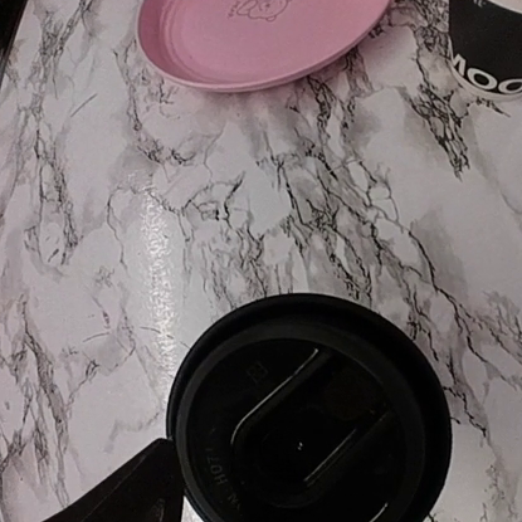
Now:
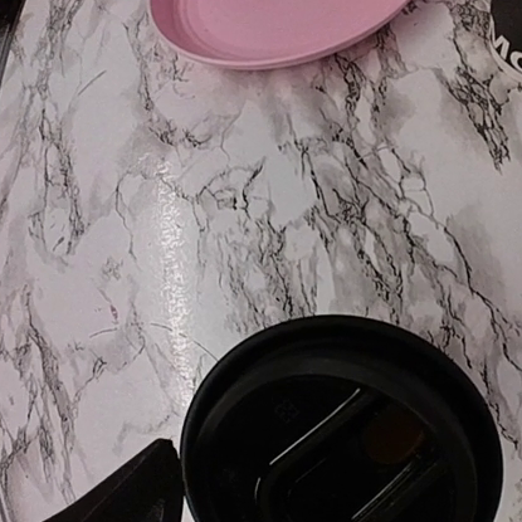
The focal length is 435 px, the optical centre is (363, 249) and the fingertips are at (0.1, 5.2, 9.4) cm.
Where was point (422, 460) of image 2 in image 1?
[375, 415]
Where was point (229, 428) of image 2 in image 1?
[209, 389]
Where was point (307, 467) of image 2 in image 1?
[275, 422]
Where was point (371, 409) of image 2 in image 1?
[329, 368]
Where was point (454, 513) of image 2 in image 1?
[405, 462]
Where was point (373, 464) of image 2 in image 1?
[334, 419]
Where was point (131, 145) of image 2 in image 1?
[121, 163]
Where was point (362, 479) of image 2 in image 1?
[324, 433]
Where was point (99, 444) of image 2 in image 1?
[92, 443]
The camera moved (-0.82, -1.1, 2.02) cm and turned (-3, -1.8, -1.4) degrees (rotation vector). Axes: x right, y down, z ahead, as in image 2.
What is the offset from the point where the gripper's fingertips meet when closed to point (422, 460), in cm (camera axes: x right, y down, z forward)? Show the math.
Match in image 1: (375, 415)
Lens distortion: too large to triangulate
Depth by eye ≈ 9.3 cm
Right of the camera ≈ 1.4 cm
Down from the camera ≈ 4.9 cm
Offset = (right, down, depth) - fingertips = (1.4, 4.9, 9.3) - (0.1, 5.2, 9.4) = (1.3, -0.3, -0.1) cm
Would the fingertips close on that exact spot? yes
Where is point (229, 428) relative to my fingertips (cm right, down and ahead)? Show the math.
Match in image 1: (209, 389)
Lens distortion: noticeable, but triangulation still works here
Without the rotation = (209, 389) rotated by (3, 1.8, 1.4) degrees = (223, 359)
Disparity in y = 359 - 428 = -69 px
Pixels from centre = 359 - 249 = 110 px
Depth = (focal length · move down - pixels from centre · move ahead) / disparity = (435 · (-1.1) - 110 · 2.02) / (-69) = (-478.5 - 222.2) / (-69) = -700.7 / (-69) = 10.2 cm
Right of the camera ≈ -3.4 cm
Down from the camera ≈ 4.6 cm
Offset = (right, down, depth) - fingertips = (-3.4, 4.6, 10.2) - (0.1, 5.2, 9.4) = (-3.5, -0.6, 0.8) cm
Would the fingertips close on that exact spot? maybe
